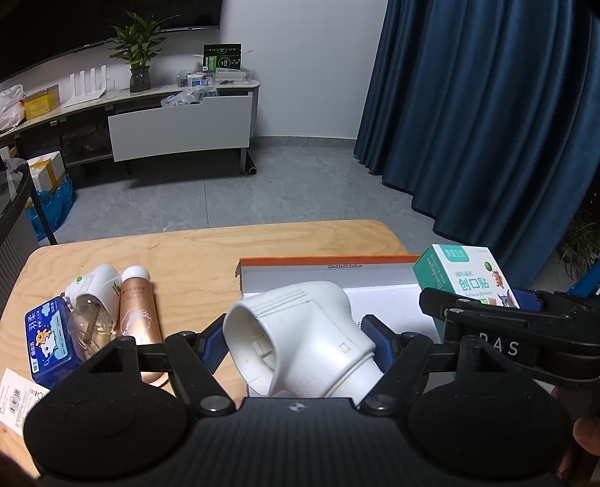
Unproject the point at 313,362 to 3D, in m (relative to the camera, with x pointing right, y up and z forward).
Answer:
(0.005, -0.041, 0.101)

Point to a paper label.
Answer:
(17, 401)

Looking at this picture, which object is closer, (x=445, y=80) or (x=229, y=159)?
(x=445, y=80)

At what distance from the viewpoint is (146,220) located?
3.159ft

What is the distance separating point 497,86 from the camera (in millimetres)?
686

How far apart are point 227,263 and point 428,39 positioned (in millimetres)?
1329

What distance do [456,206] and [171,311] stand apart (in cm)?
114.3

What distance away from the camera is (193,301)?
279mm

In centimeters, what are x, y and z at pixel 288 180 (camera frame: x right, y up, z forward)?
(-5.1, 36.6, 132.4)

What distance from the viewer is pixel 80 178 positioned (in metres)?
1.12

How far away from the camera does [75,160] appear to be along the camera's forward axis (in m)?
0.94

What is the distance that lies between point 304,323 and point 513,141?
1137 mm

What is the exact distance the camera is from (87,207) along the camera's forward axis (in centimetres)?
97.4

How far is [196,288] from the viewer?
29.2 cm

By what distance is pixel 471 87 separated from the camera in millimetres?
827

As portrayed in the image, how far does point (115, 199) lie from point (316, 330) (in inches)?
50.36

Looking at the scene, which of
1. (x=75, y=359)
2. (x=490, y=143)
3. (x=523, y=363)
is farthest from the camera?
(x=490, y=143)

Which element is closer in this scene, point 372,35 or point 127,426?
point 127,426
